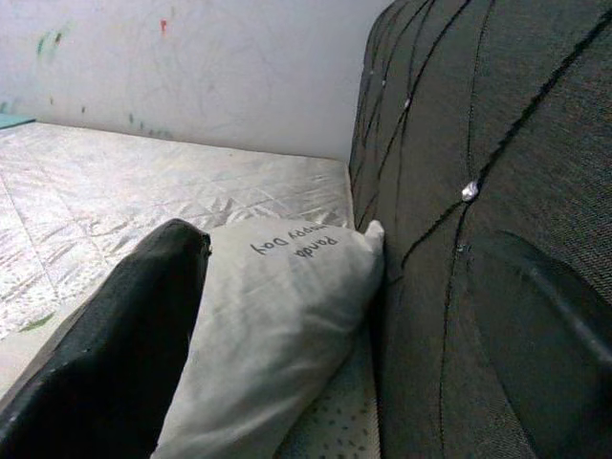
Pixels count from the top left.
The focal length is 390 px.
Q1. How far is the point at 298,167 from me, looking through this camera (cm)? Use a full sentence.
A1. The range from the camera to the point at 298,167 is 122.3cm.

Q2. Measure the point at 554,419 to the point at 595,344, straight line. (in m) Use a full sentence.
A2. The distance from the point at 554,419 to the point at 595,344 is 0.017m.

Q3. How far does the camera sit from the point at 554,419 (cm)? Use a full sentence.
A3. The range from the camera to the point at 554,419 is 6.8cm.

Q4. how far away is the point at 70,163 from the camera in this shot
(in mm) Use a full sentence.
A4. From the viewpoint of this photo, the point at 70,163 is 1099mm away.

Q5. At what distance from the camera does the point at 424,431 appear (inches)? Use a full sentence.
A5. The point at 424,431 sits 12.6in from the camera.

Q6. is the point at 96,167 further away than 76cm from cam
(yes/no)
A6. Yes

